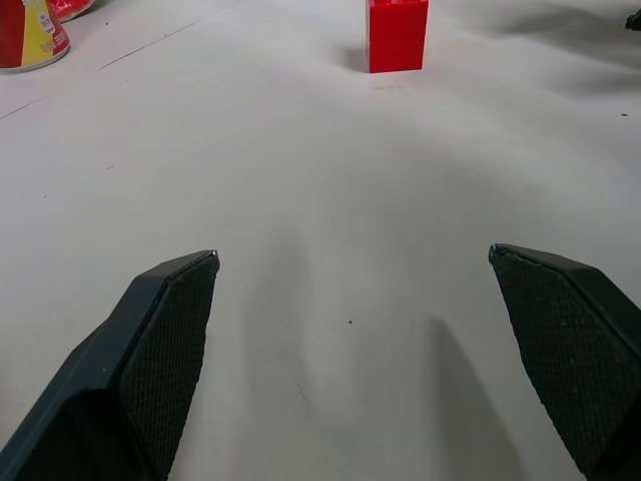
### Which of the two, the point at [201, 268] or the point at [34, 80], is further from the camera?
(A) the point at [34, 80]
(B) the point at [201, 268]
(A) the point at [34, 80]

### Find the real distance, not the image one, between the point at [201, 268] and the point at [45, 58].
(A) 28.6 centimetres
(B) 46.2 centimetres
(A) 28.6 centimetres

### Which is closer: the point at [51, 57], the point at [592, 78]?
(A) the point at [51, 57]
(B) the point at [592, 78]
(B) the point at [592, 78]

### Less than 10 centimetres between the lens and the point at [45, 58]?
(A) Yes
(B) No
(B) No

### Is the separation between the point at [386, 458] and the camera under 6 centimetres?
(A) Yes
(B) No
(B) No

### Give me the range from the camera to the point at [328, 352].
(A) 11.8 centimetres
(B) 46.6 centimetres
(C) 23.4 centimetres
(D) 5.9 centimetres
(A) 11.8 centimetres

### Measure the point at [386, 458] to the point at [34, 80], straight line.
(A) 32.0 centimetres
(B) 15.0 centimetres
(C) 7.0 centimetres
(A) 32.0 centimetres

